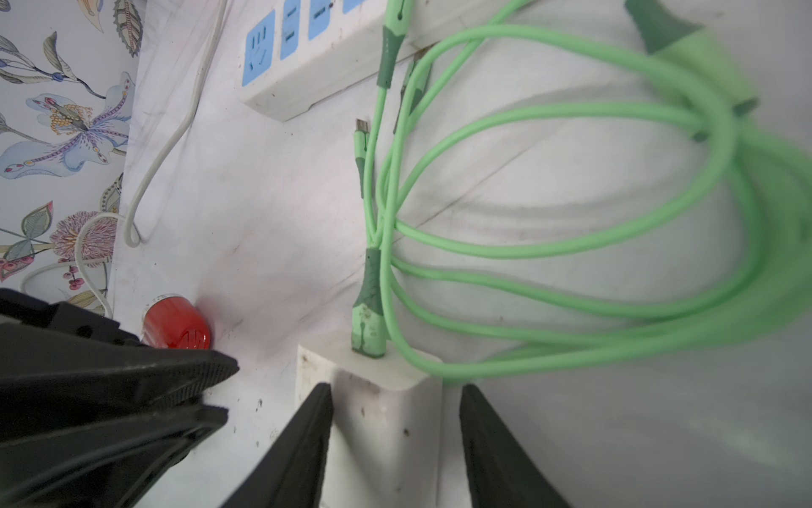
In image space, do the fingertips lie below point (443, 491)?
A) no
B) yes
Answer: A)
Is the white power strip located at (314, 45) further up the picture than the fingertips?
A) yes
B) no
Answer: A)
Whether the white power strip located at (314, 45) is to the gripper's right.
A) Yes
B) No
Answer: B)
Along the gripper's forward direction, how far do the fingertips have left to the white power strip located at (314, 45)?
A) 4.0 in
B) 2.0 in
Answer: A)
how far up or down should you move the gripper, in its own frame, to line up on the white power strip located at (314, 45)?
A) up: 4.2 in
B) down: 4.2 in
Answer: A)
